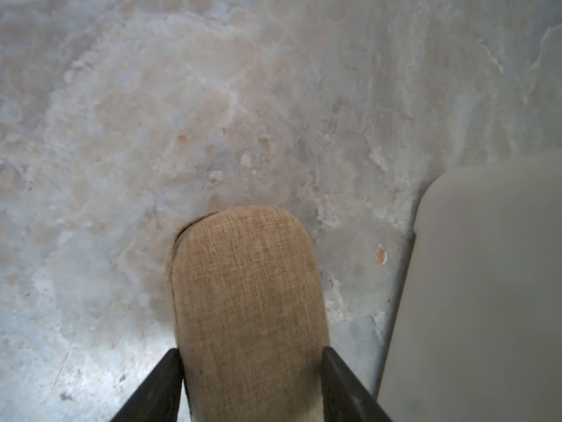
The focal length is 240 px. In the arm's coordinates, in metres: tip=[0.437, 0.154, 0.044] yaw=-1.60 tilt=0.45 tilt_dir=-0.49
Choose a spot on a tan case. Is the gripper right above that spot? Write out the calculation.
Tan case: pixel (248, 292)
Going straight down, the gripper lands at: (248, 359)
Gap right in the image ≈ -0.002 m
Gap up in the image ≈ 0.027 m
Image right, in the arm's axes = (cos(yaw), sin(yaw)) = (cos(-1.60), sin(-1.60)) = (-0.029, -1.000)
Image up, in the arm's axes = (-sin(yaw), cos(yaw)) = (1.000, -0.029)
Move = gap right × image right + gap up × image up = -0.002 × (-0.029, -1.000) + 0.027 × (1.000, -0.029) = (0.027, 0.001) m
Target = tip + move = (0.437, 0.154) + (0.027, 0.001) = (0.464, 0.155) m
Distance to move = √(0.027² + 0.001²) = 0.027 m
Lined up (within 0.02 m)? 0.027 ≥ 0.02, so no
